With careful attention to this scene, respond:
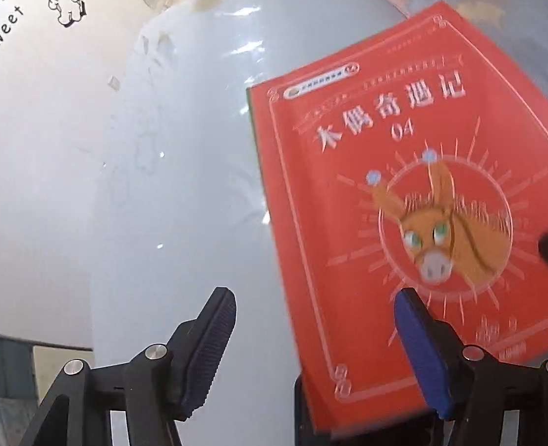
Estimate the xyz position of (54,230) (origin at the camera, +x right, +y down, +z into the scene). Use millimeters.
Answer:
(-902, 36, 991)

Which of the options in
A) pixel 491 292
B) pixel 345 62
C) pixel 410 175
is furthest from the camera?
pixel 345 62

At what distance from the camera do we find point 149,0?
203.9cm

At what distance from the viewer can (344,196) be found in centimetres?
15.2

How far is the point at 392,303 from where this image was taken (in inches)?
4.83

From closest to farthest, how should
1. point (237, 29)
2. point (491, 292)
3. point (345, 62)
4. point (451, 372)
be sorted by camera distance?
point (451, 372), point (491, 292), point (345, 62), point (237, 29)

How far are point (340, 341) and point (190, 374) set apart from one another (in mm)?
74

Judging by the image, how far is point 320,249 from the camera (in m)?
0.15

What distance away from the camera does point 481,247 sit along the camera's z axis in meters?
0.11

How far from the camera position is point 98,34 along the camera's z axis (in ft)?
4.65

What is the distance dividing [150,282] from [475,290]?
21.8 centimetres

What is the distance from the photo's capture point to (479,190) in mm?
120

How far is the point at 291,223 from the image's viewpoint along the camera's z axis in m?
0.16

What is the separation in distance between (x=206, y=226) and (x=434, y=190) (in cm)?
15.2

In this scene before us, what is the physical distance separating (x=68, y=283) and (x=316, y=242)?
1221mm

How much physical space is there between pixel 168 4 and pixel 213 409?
3.42 m

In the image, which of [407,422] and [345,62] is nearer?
[407,422]

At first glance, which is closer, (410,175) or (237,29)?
(410,175)

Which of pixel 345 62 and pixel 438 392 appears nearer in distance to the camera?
pixel 438 392

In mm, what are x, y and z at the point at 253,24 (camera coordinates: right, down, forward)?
(-31, -227, 294)

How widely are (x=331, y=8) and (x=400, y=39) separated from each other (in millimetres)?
121

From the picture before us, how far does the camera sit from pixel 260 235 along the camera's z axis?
191 mm

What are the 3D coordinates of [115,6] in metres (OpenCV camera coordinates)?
(-1.252, -1.569, 1.591)
